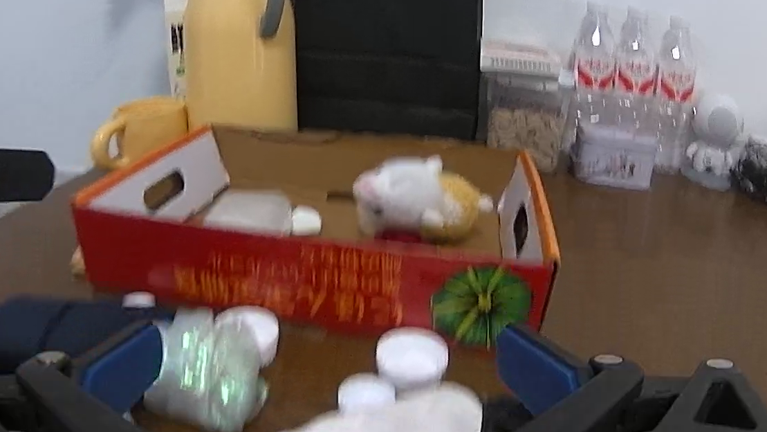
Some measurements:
The range from the camera to the white plush toy animal near [408, 194] is 34.1cm.
Depth comparison of the yellow mug and the green pumpkin: the farther is the yellow mug.
Width-wise, the white plush toy animal near [408, 194] comes in at 5.6cm.
